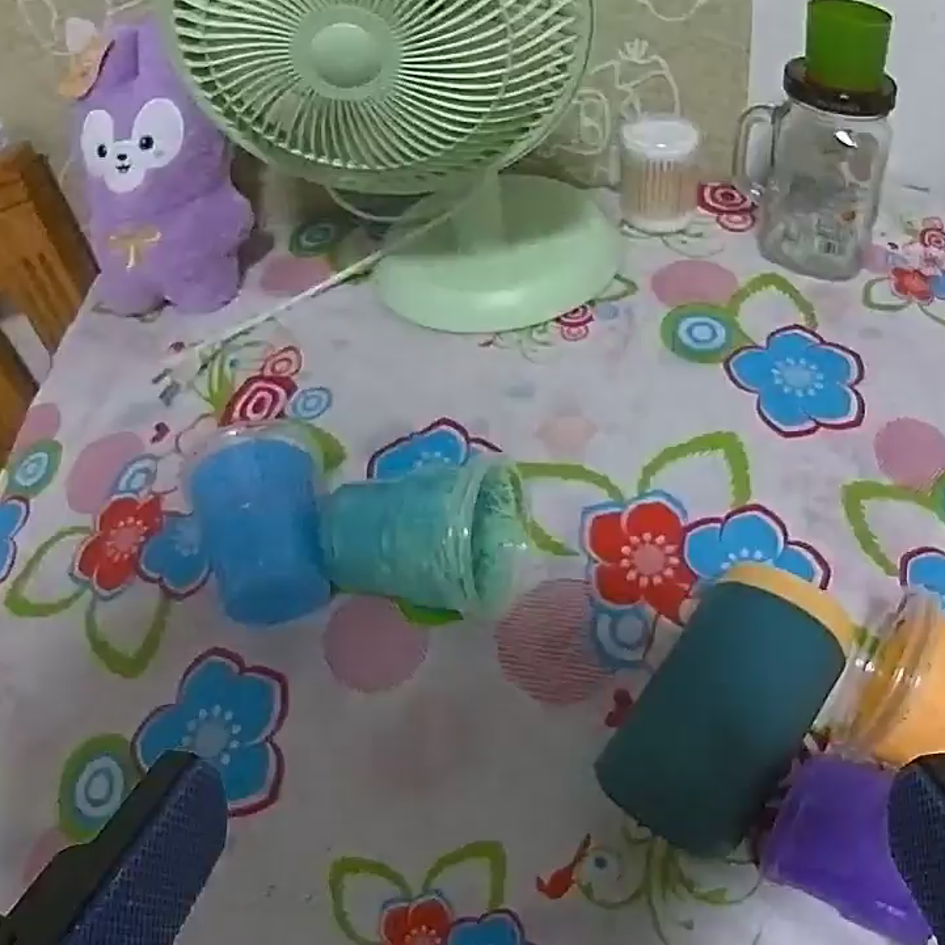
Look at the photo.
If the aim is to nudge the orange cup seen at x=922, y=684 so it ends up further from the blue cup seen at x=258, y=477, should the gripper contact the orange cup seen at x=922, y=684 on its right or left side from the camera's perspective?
left

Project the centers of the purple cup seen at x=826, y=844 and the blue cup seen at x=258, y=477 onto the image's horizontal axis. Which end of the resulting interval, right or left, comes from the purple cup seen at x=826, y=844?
right

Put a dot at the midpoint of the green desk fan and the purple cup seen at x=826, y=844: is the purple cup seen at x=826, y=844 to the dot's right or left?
right

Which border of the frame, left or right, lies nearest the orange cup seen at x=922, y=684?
right

